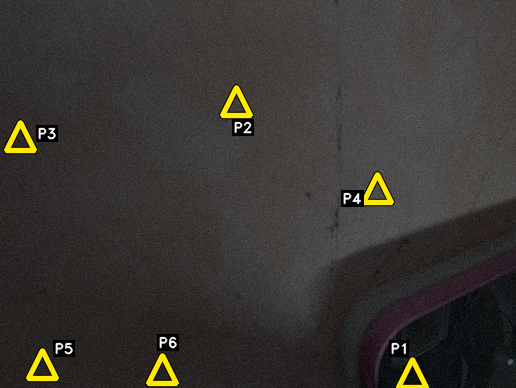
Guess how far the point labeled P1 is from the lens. The point labeled P1 is at a depth of 8.6 centimeters.
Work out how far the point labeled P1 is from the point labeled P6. The segment joining the point labeled P1 and the point labeled P6 has a length of 6.4 centimeters.
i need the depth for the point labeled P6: Relative to the camera, the point labeled P6 sits at a depth of 8.7 centimeters.
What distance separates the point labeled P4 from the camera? The camera depth at the point labeled P4 is 9.6 centimeters.
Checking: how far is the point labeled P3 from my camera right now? The estimated depth of the point labeled P3 from the camera is 7.8 centimeters.
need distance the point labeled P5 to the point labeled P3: Going straight from the point labeled P5 to the point labeled P3 covers 4.1 centimeters.
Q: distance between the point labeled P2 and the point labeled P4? Between the point labeled P2 and the point labeled P4, the distance is 4.3 centimeters.
